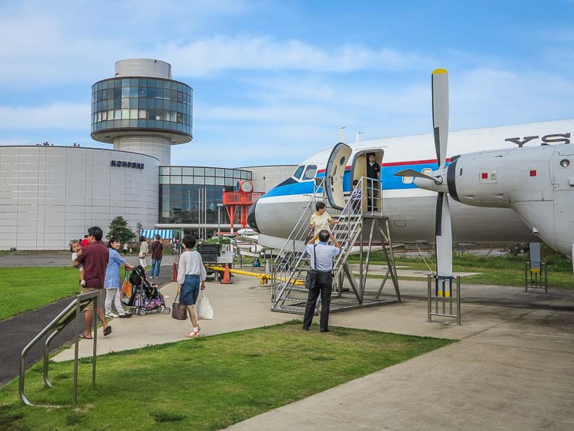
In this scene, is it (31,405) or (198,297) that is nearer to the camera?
(31,405)

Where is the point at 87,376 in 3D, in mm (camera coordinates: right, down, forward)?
(-2612, 2108, 6737)

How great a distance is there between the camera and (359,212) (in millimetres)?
14430

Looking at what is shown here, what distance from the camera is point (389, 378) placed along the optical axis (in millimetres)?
6836

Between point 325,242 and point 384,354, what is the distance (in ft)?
9.37

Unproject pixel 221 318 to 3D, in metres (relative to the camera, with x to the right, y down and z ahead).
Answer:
(-1.55, 2.45, 12.24)

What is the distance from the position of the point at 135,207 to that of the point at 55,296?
60.0m

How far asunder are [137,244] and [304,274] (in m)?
48.0

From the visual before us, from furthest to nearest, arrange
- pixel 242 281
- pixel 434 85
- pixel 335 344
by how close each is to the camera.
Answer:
pixel 242 281
pixel 434 85
pixel 335 344

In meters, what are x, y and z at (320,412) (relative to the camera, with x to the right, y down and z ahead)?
(0.35, 2.07, 5.43)

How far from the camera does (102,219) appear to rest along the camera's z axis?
69850mm

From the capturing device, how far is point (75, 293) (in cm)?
1770

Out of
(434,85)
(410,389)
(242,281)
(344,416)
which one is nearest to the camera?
(344,416)

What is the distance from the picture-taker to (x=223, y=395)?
6.01m

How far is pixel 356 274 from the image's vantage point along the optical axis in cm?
2709

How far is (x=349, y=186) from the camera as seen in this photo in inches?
627

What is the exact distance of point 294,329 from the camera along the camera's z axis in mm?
10674

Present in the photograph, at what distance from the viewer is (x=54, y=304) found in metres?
14.9

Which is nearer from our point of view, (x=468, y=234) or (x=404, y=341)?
(x=404, y=341)

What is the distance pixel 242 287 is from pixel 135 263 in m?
19.5

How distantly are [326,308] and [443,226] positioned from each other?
4.06 metres

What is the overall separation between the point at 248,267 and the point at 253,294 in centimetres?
1675

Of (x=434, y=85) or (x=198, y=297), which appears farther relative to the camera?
(x=434, y=85)
